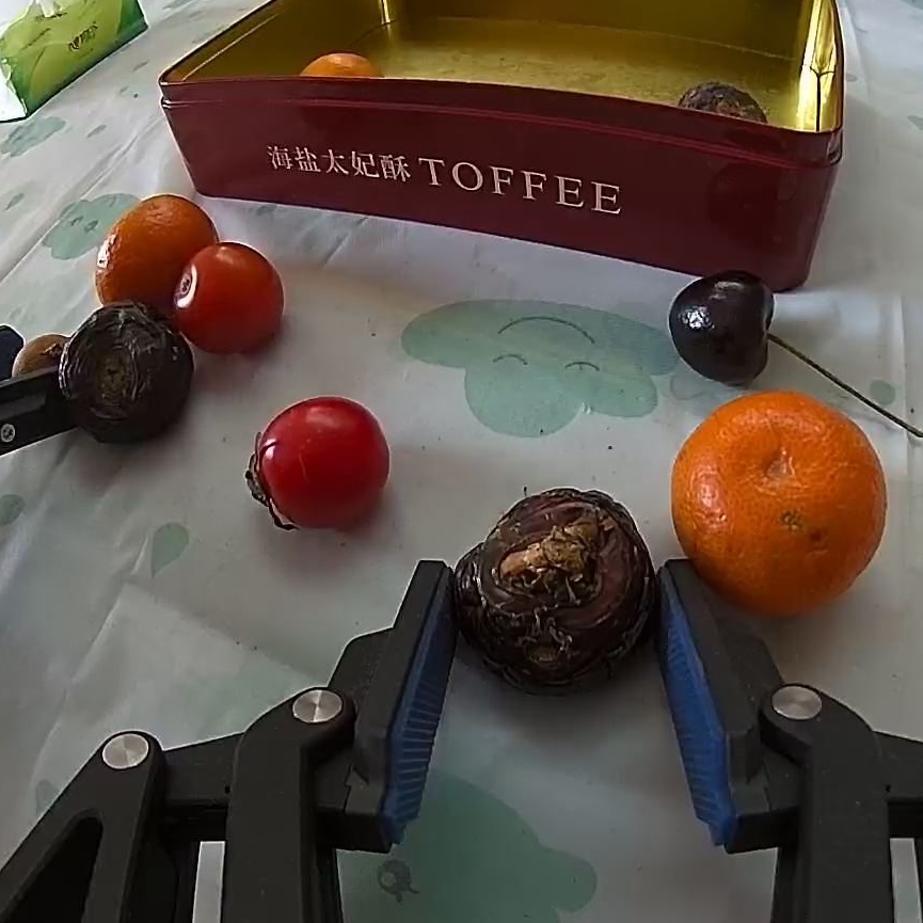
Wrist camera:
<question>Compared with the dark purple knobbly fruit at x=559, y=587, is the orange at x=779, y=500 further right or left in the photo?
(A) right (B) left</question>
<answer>A</answer>
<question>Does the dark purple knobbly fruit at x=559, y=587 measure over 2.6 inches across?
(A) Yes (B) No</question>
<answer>B</answer>
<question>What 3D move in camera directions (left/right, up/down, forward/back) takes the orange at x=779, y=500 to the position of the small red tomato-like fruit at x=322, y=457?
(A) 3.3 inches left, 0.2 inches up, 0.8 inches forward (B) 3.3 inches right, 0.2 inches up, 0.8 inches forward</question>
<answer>A</answer>
